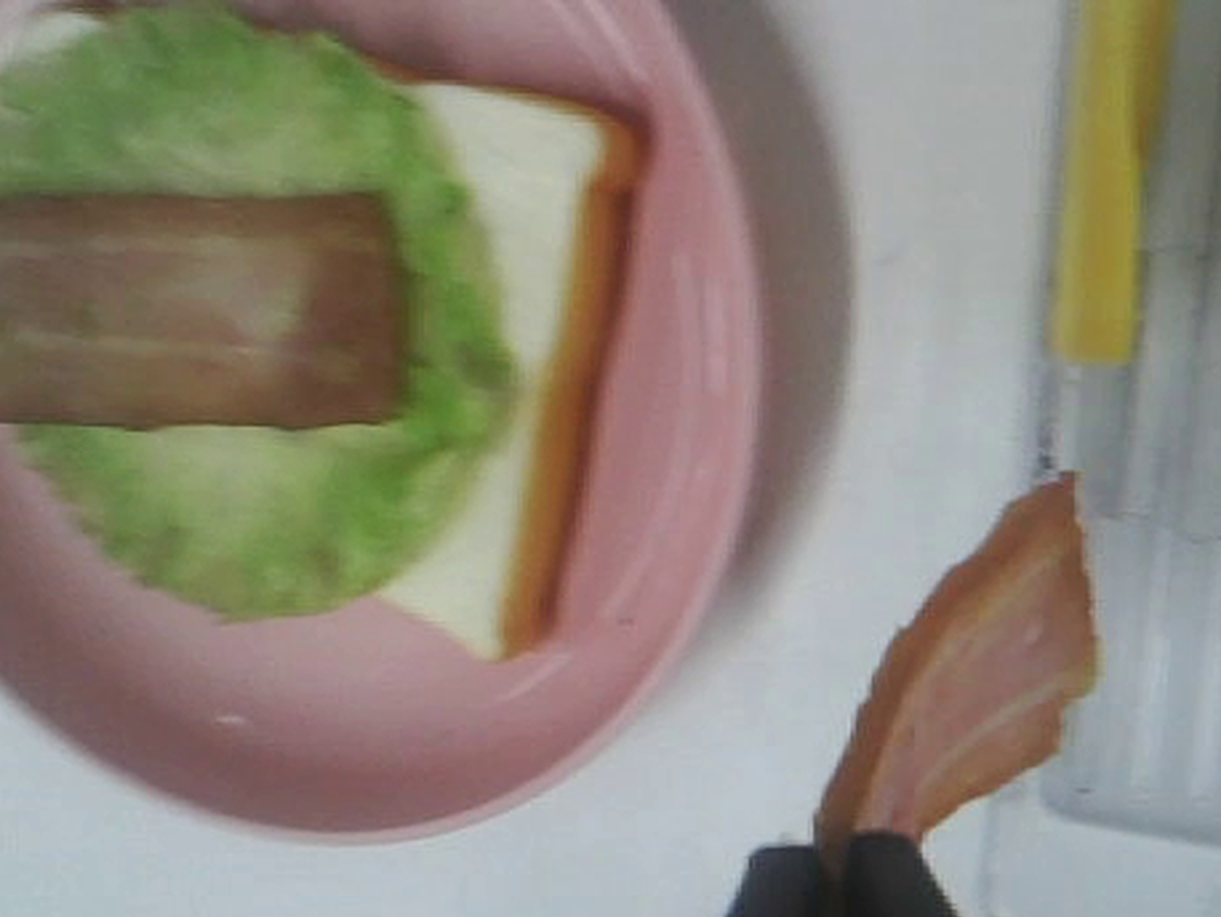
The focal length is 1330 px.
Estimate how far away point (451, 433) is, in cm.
24.7
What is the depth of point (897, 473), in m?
0.26
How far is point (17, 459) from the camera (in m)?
0.29
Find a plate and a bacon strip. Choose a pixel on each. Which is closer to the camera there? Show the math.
Plate: pixel (337, 726), depth ~ 28.7 cm
Bacon strip: pixel (105, 307), depth ~ 25.4 cm
Comparison: 25.4 < 28.7
Closer to the camera: bacon strip
